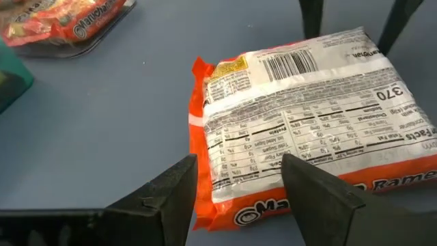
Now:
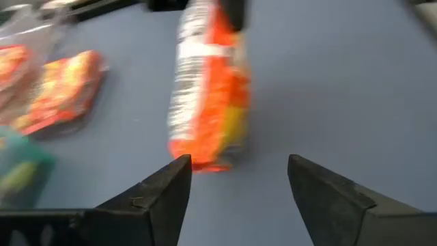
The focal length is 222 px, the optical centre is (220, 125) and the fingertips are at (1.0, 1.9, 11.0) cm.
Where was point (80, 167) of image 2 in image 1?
[56, 95]
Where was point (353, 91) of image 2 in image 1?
out of view
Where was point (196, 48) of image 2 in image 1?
out of view
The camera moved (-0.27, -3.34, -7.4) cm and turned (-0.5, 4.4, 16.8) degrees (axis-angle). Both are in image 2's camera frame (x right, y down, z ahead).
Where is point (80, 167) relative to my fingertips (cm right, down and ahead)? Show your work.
Match in image 1: (56, 95)
Lens distortion: small
Without the rotation = (56, 95) rotated by (0.5, -4.4, -16.8) degrees = (26, 146)
Parallax in x = 26 - 80 = -54 px
Pixels from centre = 26 - 220 = -194 px
Depth = (focal length × move right - pixels from centre × move ahead) / parallax = (222 × (-0.27) - (-194) × (-7.4)) / (-54) = (-59.94 - 1435.6) / (-54) = -1495.54 / (-54) = 27.7 cm
Right of the camera ≈ -17.7 cm
Down from the camera ≈ 5.3 cm
Offset = (right, down, depth) - fingertips = (-17.7, 5.3, 27.7) - (1.0, 1.9, 11.0) = (-18.7, 3.4, 16.7) cm
Between the fingers? no
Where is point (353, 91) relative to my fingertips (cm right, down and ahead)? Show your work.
Match in image 1: out of view, so can't triangulate
Depth by eye ≈ 23.1 cm
Right of the camera ≈ 14.0 cm
Down from the camera ≈ -3.6 cm
Offset = (right, down, depth) - fingertips = (14.0, -3.6, 23.1) - (1.0, 1.9, 11.0) = (13.0, -5.5, 12.1) cm
Between the fingers? no
